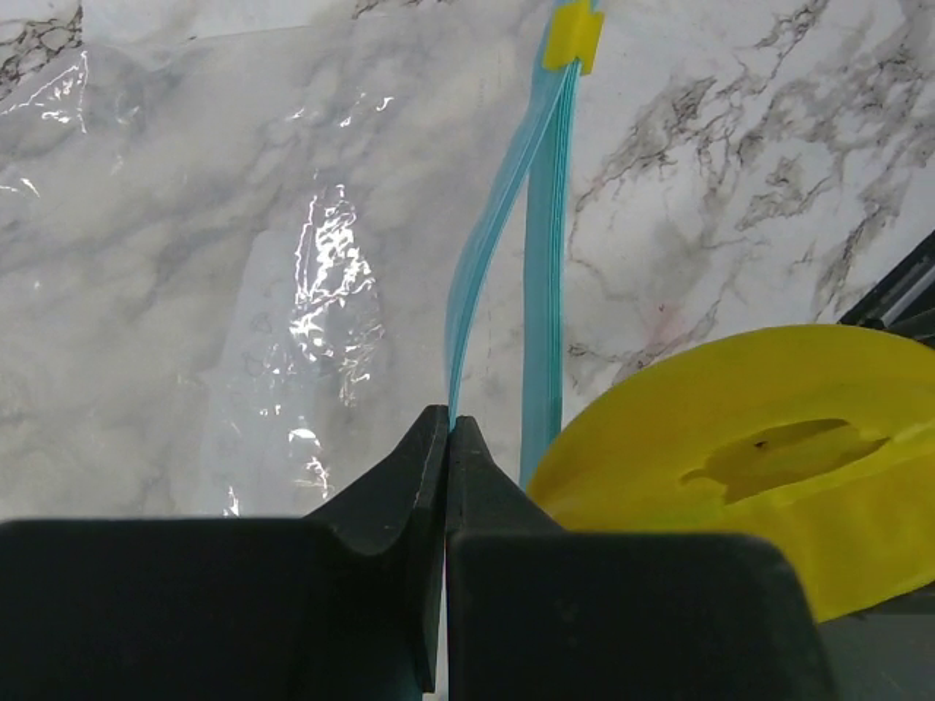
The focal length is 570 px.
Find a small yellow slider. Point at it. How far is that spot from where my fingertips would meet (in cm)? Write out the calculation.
Where the fingertips would meet: pixel (446, 429), depth ≈ 14.9 cm
Small yellow slider: pixel (571, 37), depth ≈ 12.8 cm
Forward = object depth - fingertip depth = 12.8 - 14.9 = -2.1 cm
Right of the fingertips ≈ 2.9 cm
Down from the fingertips ≈ -9.1 cm
Total distance = √(forward² + right² + down²) = √((-2.1)² + 2.9² + (-9.1)²) = 9.8 cm
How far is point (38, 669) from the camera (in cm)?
2.9
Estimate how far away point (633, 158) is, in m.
0.365
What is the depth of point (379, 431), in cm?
33.3
